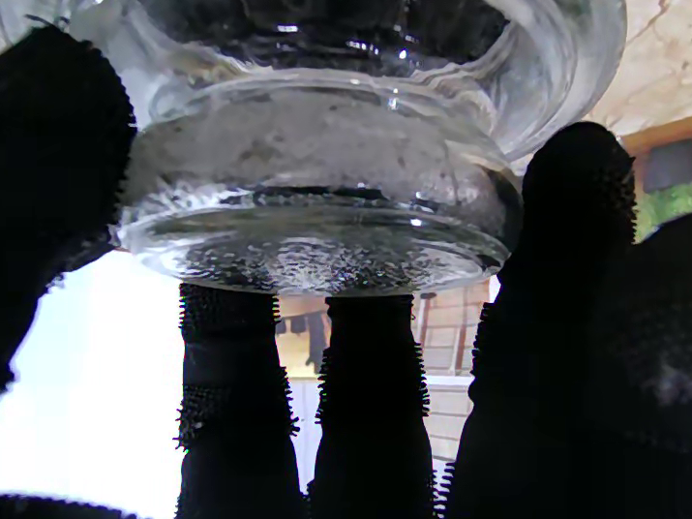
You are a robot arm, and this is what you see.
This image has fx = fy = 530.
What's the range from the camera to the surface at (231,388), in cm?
From where the picture was taken, the surface at (231,388) is about 12.2 centimetres away.
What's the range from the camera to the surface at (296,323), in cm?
From where the picture was taken, the surface at (296,323) is about 104.9 centimetres away.
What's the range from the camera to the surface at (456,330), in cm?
From where the picture was taken, the surface at (456,330) is about 67.4 centimetres away.
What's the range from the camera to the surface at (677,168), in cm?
From where the picture was taken, the surface at (677,168) is about 49.8 centimetres away.
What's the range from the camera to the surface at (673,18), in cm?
From where the picture was taken, the surface at (673,18) is about 27.7 centimetres away.
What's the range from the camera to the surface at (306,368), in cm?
From where the picture was taken, the surface at (306,368) is about 100.8 centimetres away.
